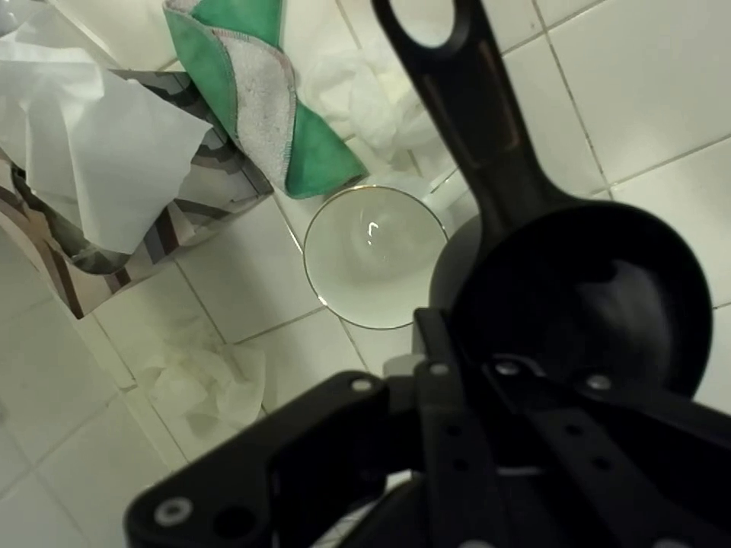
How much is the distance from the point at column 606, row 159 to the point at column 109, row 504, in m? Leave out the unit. 0.505
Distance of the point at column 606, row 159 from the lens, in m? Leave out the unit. 0.388
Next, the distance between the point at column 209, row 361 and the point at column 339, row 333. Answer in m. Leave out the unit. 0.125
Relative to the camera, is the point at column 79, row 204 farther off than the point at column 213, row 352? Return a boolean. False
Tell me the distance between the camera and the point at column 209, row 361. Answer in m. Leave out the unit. 0.505
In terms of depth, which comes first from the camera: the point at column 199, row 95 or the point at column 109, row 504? point at column 199, row 95
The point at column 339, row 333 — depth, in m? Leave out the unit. 0.483
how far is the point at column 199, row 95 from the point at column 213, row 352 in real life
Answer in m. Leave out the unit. 0.226
